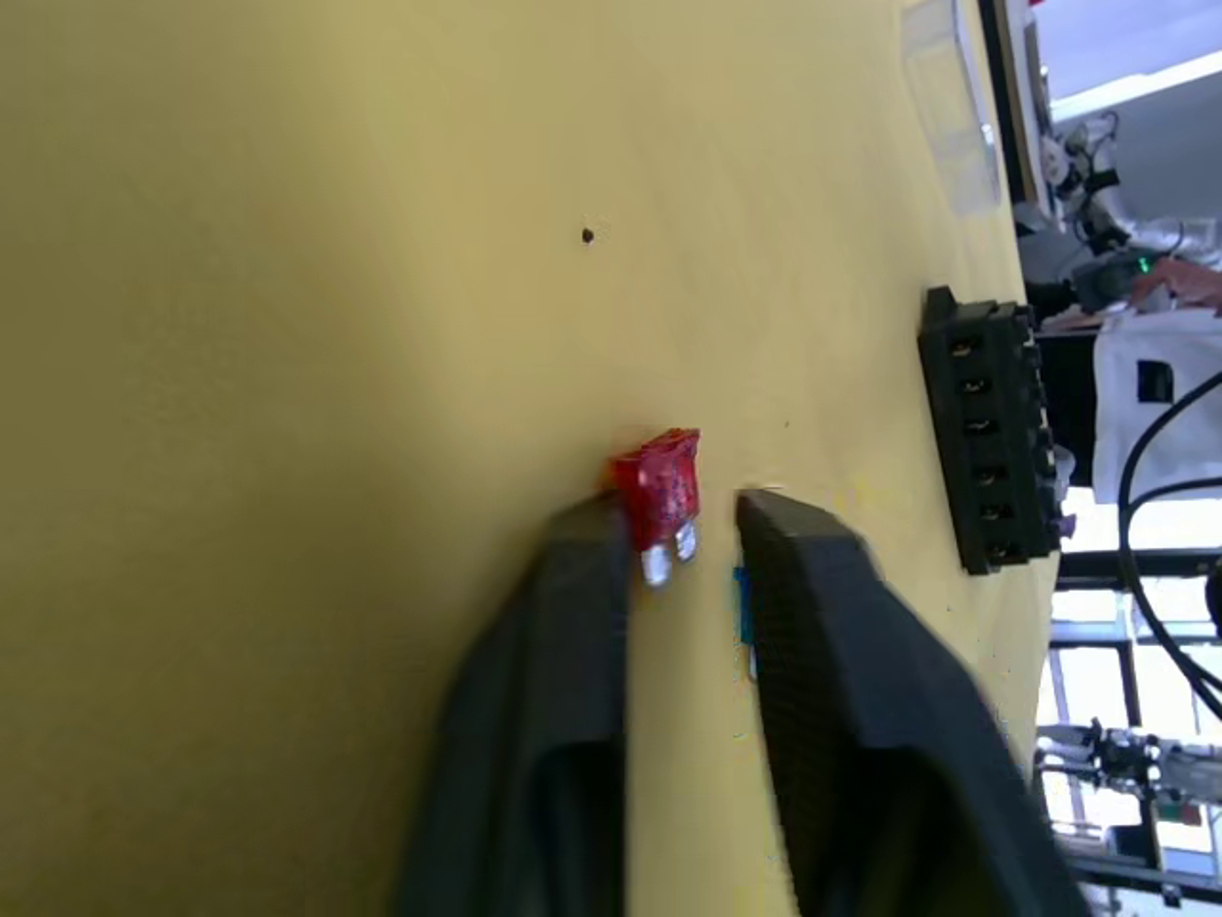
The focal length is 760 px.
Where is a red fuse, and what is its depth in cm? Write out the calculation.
Pixel: (657, 490)
Opposite edges: (654, 438), (654, 585)
Size in pixels = 585 - 438 = 147 px
Actual size ~ 2.0 cm
Depth = focal length * actual size / size in pixels = 760 * 2.0 / 147 = 10.3 cm
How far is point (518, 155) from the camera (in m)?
0.096
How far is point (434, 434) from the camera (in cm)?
7.8
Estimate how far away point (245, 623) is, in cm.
6.2
